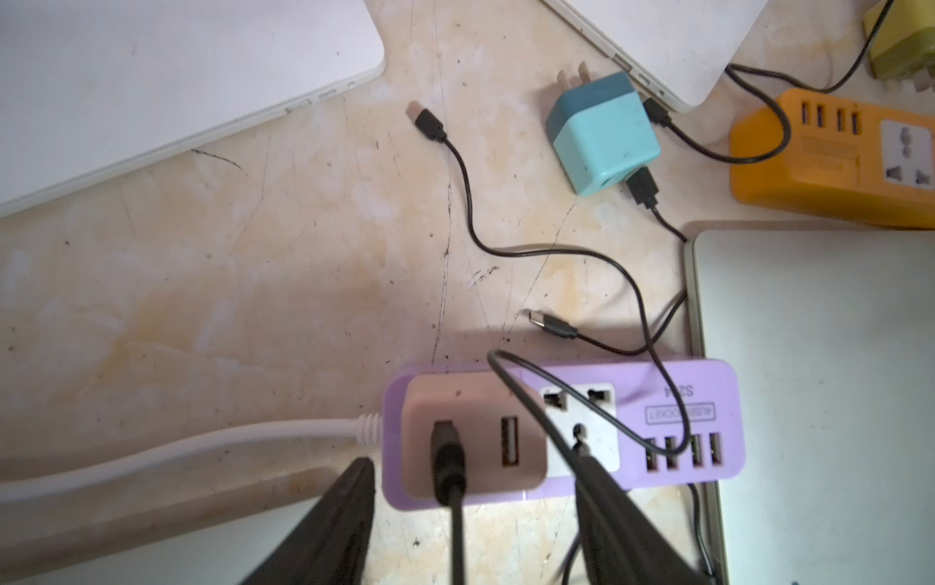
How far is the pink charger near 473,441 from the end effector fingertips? 1.6 centimetres.
